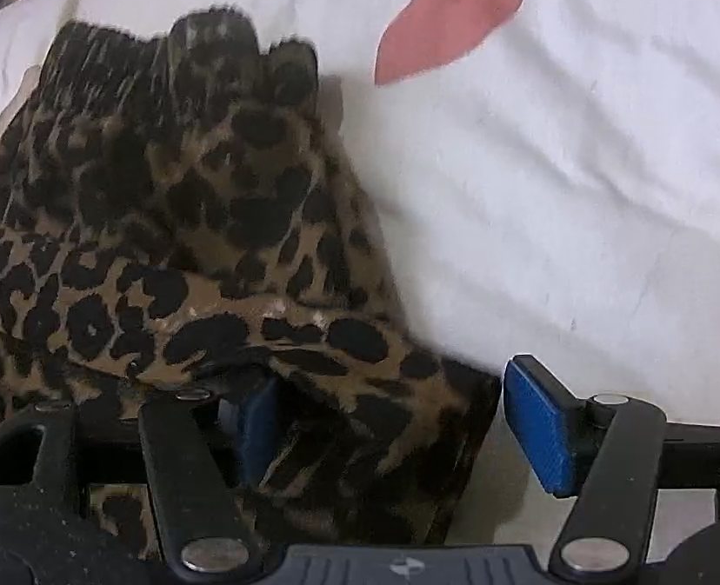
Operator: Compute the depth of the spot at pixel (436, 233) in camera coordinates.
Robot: about 8.5 in
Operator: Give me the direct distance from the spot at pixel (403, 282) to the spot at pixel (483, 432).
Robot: about 2.6 in
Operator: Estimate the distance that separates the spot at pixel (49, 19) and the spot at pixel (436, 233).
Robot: about 13.6 in
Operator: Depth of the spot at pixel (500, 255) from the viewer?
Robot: about 8.0 in
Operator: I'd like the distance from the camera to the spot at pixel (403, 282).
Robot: about 8.4 in
